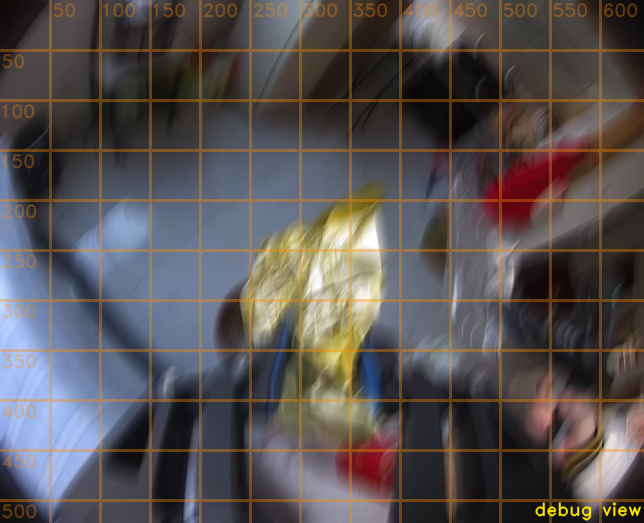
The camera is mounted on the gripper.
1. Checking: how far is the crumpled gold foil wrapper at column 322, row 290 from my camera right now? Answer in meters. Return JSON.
{"value_m": 0.11}
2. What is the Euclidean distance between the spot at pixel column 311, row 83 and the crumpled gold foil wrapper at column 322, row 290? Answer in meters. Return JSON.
{"value_m": 1.61}
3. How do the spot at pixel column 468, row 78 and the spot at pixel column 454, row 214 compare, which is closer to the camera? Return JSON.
{"value": "spot at pixel column 454, row 214"}
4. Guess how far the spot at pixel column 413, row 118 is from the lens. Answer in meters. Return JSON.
{"value_m": 2.43}
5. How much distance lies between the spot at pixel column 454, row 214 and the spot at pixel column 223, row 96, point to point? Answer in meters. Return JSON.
{"value_m": 1.56}
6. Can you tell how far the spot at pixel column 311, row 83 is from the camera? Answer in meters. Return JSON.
{"value_m": 1.27}
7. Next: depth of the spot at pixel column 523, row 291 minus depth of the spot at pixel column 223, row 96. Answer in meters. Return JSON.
{"value_m": 1.17}
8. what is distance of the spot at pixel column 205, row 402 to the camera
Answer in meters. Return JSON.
{"value_m": 0.06}
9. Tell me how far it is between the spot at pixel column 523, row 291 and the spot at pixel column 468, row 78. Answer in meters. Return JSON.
{"value_m": 2.74}
